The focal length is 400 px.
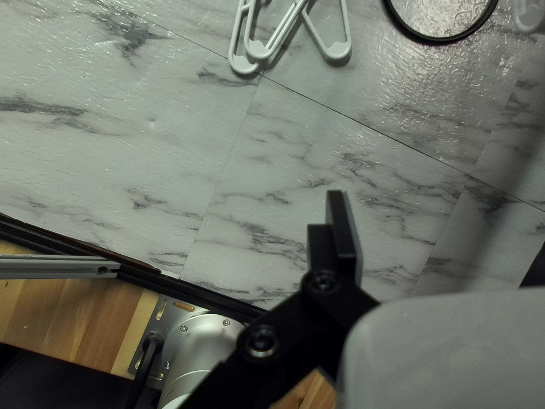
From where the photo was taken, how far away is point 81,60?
1.541 ft

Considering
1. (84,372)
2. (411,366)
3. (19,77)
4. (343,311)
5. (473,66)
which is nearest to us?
(411,366)

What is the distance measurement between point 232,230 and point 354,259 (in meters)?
0.426

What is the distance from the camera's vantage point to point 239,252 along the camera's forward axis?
534mm

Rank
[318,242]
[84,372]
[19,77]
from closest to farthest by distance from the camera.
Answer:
[318,242] → [19,77] → [84,372]

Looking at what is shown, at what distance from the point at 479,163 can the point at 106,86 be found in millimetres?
488

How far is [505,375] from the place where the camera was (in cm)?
6.0

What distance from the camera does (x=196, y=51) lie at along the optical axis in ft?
1.573

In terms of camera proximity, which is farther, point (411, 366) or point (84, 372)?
point (84, 372)

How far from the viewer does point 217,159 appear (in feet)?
1.663

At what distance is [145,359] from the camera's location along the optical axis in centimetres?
50.9

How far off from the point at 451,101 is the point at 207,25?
0.323 m

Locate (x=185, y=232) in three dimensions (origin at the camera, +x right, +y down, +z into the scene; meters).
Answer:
(-0.111, 0.036, 0.522)

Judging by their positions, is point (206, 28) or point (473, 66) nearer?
point (206, 28)

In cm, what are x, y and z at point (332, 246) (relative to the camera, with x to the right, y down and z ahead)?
(1.8, 1.2, 11.8)

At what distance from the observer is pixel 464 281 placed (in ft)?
1.891

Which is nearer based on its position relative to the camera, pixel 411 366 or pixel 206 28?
pixel 411 366

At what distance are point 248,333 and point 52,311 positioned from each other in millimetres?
525

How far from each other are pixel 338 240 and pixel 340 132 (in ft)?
1.382

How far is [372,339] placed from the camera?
0.070 m

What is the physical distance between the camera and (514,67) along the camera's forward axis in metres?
0.520

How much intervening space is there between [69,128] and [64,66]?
0.069 meters

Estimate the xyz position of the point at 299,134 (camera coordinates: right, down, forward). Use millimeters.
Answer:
(35, -89, 511)
